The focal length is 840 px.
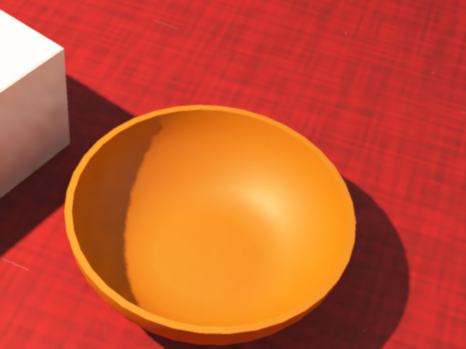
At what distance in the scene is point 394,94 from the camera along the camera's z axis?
1.587 feet

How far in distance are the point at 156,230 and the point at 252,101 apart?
0.354 ft

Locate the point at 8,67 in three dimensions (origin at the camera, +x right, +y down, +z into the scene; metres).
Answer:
(-0.099, -0.047, 0.373)

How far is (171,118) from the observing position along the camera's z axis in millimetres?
402

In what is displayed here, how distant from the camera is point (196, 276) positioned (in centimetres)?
38.3

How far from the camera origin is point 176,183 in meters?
0.412

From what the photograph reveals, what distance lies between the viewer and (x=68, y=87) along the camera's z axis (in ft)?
1.512

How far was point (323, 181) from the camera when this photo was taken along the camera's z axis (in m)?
0.392

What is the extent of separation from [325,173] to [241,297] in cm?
6.9

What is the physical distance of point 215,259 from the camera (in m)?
0.391

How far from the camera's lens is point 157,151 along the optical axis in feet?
1.337

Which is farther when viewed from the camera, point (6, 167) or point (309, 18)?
point (309, 18)

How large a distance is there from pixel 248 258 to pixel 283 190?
0.039m

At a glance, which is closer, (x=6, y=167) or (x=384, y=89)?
(x=6, y=167)

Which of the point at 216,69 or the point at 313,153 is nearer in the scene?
the point at 313,153

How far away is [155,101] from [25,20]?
0.099m

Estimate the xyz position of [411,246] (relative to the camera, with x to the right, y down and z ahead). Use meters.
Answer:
(0.087, 0.035, 0.412)
